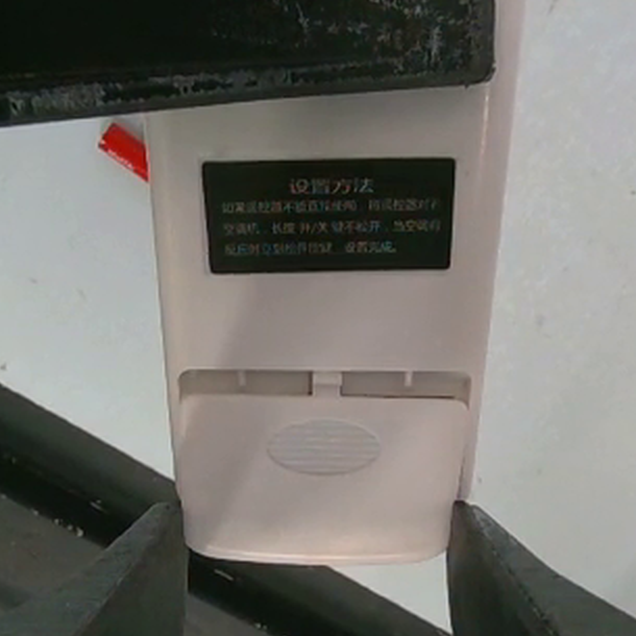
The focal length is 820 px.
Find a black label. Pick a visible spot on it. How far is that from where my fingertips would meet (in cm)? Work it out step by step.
Where the fingertips would meet: pixel (319, 517), depth ≈ 14.9 cm
Black label: pixel (332, 215), depth ≈ 12.4 cm
Forward = object depth − fingertip depth = 12.4 − 14.9 = -2.5 cm
Right of the fingertips ≈ 0.2 cm
Down from the fingertips ≈ -4.9 cm
Straight-line distance = √(forward² + right² + down²) = √((-2.5)² + 0.2² + (-4.9)²) = 5.5 cm
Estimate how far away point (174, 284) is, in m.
0.131
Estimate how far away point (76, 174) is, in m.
0.285
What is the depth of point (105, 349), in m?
0.313
